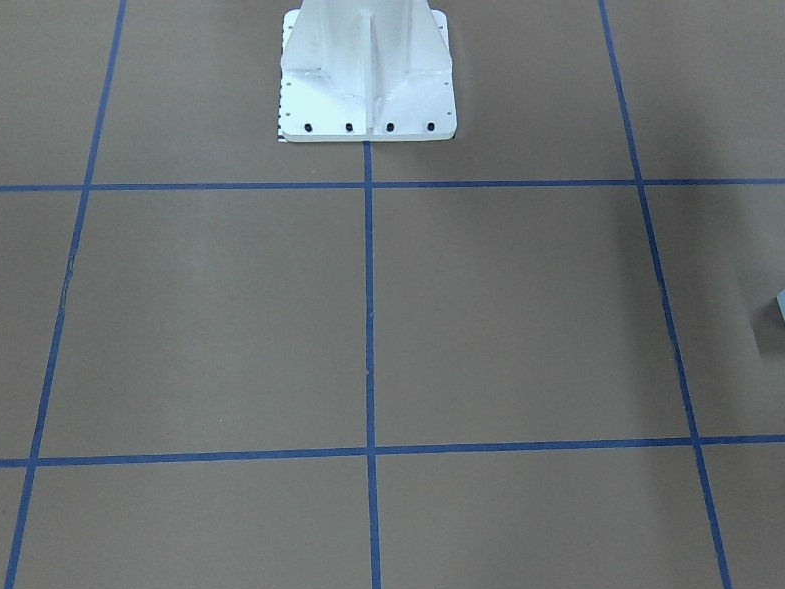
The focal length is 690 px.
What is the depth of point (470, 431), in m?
0.850
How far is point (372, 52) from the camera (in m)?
0.947
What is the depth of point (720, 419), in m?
0.876
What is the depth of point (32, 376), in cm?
85.0
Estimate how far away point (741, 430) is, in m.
0.872
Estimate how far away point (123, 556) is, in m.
0.774
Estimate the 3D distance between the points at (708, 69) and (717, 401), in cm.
58.8
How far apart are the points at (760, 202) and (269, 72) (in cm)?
76.9
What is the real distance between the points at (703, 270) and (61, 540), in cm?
88.6
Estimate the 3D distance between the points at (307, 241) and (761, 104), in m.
0.753
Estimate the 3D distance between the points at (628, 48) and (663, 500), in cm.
74.9
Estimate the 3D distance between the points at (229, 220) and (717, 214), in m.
0.703
